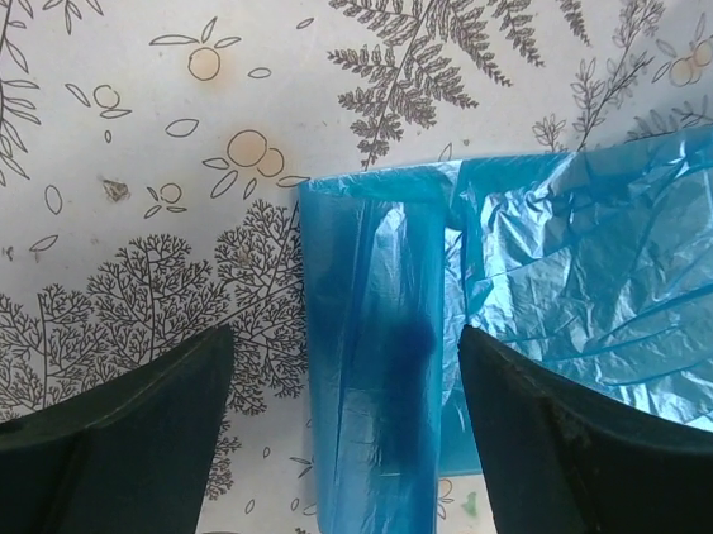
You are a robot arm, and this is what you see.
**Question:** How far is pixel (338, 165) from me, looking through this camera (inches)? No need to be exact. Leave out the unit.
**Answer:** 6

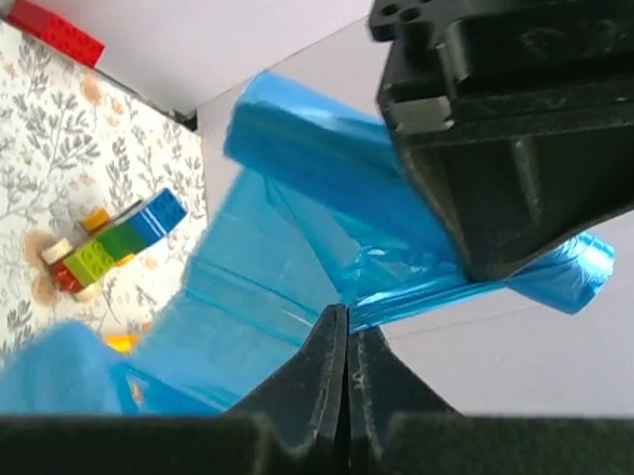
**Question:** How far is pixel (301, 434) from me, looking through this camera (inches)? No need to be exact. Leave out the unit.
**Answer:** 3

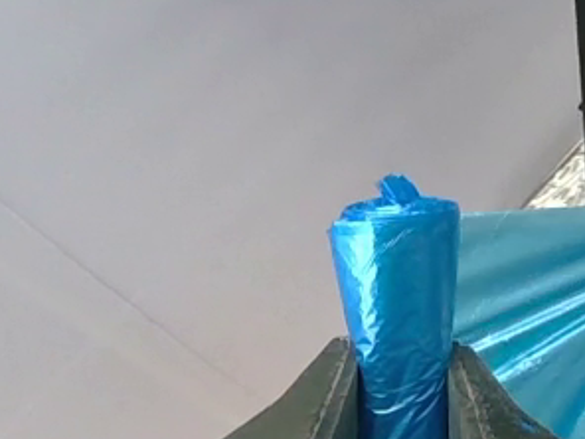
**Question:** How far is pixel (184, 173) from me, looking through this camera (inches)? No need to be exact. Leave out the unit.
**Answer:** 24

